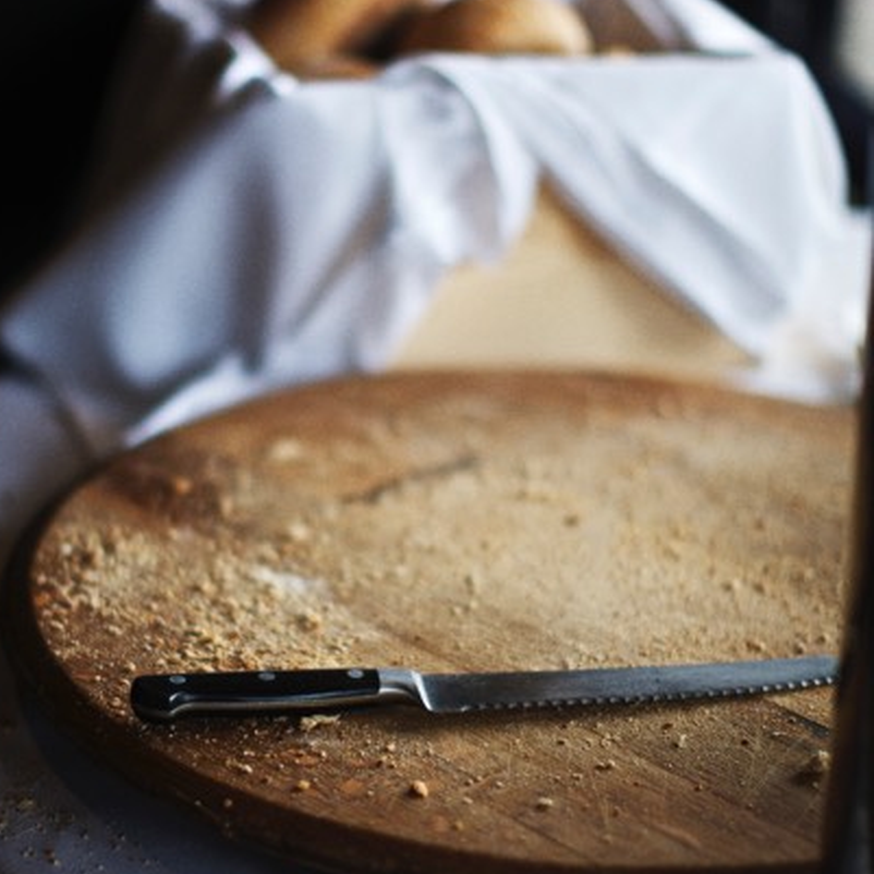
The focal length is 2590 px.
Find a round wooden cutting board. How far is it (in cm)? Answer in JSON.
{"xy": [467, 593], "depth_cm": 126.3}
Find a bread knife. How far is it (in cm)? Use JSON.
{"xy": [471, 689], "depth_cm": 113.6}
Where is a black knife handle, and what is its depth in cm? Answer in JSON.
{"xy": [253, 692], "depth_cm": 111.9}
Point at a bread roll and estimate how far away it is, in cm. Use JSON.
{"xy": [495, 25], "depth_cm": 175.2}
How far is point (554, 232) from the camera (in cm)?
168.3
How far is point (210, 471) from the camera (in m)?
1.426
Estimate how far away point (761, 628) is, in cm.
122.9
